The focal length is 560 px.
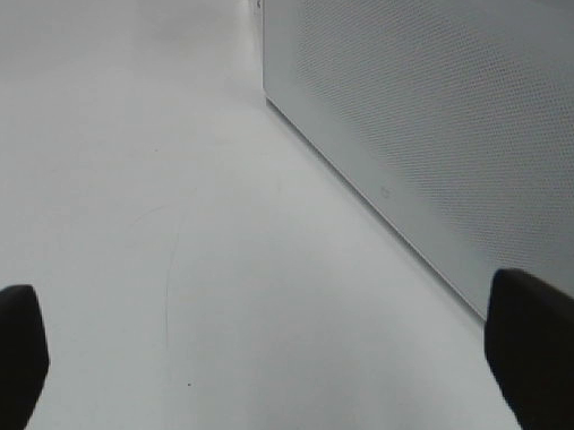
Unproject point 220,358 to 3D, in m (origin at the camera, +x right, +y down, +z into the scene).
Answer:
(-0.045, 0.096, 0.381)

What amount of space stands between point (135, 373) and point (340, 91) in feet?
0.818

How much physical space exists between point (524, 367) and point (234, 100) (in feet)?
1.544

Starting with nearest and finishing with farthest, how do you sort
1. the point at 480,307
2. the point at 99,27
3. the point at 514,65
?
the point at 514,65 → the point at 480,307 → the point at 99,27

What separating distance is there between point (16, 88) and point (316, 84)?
12.57 inches

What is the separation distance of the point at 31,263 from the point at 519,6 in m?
0.371

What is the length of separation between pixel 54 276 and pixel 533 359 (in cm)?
38.3

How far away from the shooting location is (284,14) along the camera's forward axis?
17.57 inches

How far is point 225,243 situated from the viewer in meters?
0.440

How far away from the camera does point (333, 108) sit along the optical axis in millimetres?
442

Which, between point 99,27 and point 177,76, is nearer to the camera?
point 177,76

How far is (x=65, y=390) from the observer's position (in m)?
0.366

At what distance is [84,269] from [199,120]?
7.23 inches

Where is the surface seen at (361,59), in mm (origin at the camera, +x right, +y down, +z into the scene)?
(51, -107, 383)

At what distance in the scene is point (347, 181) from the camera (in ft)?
1.581

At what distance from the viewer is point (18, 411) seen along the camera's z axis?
0.359 feet

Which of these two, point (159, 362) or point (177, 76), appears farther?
point (177, 76)

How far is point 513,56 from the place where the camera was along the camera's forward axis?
276 millimetres

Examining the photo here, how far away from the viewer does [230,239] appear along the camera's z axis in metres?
0.442

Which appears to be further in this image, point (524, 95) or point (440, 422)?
point (440, 422)

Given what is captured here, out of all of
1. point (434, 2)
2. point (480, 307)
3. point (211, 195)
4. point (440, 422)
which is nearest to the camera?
point (434, 2)

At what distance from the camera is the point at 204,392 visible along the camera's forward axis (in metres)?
0.366

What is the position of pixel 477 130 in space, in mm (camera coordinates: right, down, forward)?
(107, -48, 318)
